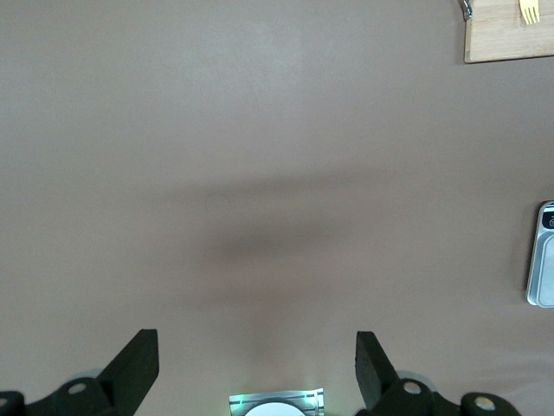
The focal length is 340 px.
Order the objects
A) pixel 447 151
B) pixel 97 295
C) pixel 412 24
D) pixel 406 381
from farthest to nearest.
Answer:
pixel 97 295 → pixel 447 151 → pixel 412 24 → pixel 406 381

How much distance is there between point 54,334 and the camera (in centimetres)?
63.1

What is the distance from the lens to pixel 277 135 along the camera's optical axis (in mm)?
538

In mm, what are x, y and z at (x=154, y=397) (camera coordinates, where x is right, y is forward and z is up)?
(-257, 683, -381)

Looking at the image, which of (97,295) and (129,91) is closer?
(129,91)

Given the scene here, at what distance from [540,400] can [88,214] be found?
0.986 m

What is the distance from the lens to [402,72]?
0.517m

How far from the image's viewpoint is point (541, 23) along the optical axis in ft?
1.654

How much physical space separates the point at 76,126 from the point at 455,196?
25.05 inches

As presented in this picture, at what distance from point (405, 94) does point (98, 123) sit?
48.6 cm

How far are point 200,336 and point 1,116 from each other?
1.620ft

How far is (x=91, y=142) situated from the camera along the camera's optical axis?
53.1cm

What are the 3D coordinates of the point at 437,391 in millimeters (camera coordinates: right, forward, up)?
(334, 704, -380)

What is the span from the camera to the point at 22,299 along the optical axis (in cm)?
60.7

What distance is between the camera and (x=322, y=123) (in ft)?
1.756

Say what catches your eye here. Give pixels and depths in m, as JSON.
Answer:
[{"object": "cutting board", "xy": [508, 30], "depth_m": 0.505}]

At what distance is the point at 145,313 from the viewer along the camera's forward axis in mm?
625

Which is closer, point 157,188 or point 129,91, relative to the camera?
point 129,91
